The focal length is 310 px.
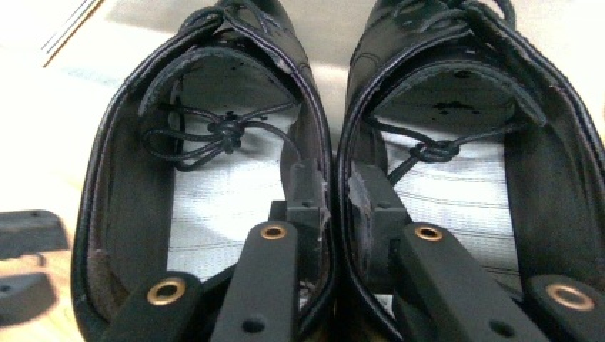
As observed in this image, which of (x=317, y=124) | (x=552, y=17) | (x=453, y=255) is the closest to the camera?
(x=453, y=255)

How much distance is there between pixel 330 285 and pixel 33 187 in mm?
281

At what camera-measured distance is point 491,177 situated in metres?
0.190

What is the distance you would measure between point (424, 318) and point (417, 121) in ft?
0.551

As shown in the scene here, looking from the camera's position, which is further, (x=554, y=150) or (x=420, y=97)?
(x=420, y=97)

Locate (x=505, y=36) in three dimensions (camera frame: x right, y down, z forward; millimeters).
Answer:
(93, -61, 141)

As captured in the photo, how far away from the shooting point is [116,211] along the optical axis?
154 mm

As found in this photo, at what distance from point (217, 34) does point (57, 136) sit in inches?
7.95

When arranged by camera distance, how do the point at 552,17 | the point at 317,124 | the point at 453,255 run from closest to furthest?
the point at 453,255 < the point at 317,124 < the point at 552,17

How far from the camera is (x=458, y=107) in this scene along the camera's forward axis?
7.92 inches

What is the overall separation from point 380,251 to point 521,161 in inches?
5.95

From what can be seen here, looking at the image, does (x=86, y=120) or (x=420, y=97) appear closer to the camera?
(x=420, y=97)

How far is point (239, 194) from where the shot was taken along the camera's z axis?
0.216 meters

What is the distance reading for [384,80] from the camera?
15.0 centimetres

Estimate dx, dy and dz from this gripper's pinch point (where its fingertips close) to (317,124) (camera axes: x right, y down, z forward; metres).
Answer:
(-0.002, -0.027, 0.025)

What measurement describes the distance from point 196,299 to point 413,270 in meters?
0.044

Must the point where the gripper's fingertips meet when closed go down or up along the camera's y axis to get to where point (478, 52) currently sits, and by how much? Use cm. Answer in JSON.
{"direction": "up", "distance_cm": 6.5}

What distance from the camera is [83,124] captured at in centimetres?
26.9

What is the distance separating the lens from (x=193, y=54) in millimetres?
161

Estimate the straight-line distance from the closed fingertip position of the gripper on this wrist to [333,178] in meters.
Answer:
0.009

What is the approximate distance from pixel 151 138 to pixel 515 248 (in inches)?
8.70

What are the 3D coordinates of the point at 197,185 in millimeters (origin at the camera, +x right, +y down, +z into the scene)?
(-74, 11, 220)

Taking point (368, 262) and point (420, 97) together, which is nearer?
point (368, 262)

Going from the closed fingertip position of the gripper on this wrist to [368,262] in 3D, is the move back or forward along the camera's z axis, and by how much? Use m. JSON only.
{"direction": "back", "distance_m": 0.029}

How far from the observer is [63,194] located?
0.242 m

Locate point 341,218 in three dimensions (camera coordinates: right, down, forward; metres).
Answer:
(0.013, 0.016, 0.101)

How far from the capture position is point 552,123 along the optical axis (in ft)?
0.481
